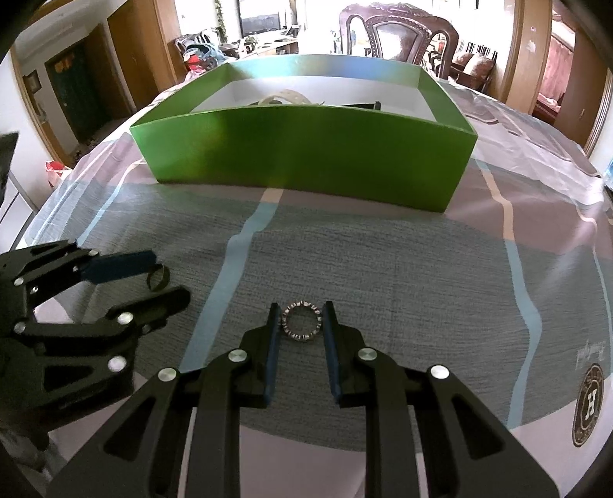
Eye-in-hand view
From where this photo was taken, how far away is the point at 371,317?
13 cm
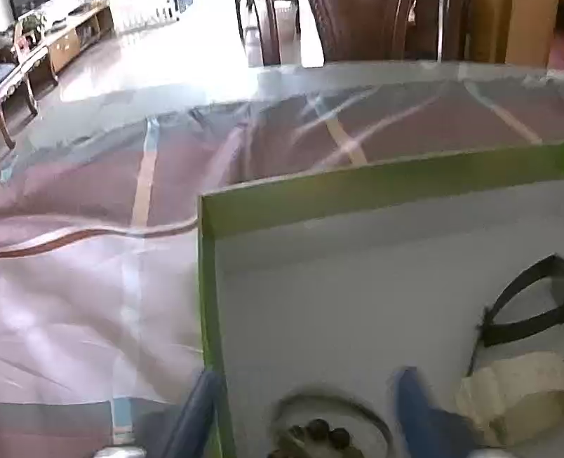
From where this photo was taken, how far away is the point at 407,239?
29 cm
